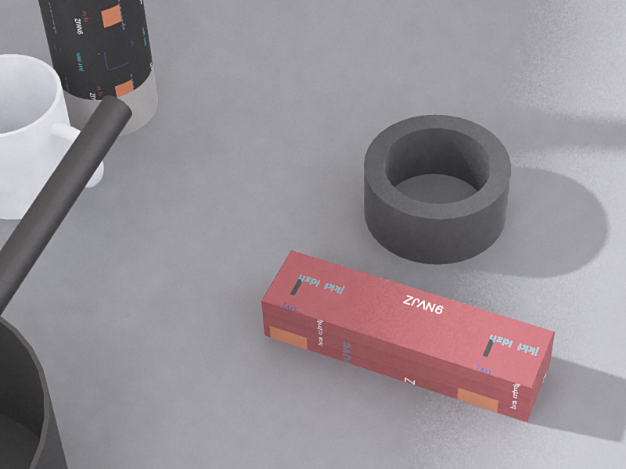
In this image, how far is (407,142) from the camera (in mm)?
1014

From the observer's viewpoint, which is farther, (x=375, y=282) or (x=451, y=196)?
(x=451, y=196)

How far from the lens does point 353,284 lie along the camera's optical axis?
926 millimetres

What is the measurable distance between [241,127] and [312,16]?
0.146m

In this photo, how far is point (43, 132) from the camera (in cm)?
98.3

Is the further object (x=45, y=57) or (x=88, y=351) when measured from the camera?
(x=45, y=57)

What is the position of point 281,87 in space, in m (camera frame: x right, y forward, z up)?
(-0.026, 1.117, 0.119)

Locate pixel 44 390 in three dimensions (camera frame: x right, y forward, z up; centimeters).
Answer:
(-15.1, 78.2, -8.8)

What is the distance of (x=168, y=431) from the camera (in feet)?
2.949

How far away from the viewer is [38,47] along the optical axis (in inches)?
45.63

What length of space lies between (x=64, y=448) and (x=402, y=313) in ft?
0.774

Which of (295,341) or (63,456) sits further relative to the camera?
(295,341)

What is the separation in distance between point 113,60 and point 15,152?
10.7 centimetres

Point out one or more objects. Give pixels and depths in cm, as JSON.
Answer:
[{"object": "mug", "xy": [35, 141], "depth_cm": 98.2}]

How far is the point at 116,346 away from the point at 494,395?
25.9 cm

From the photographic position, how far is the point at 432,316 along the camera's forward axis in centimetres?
90.6

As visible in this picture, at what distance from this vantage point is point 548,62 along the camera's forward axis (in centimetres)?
112.8

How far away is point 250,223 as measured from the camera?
3.343 feet
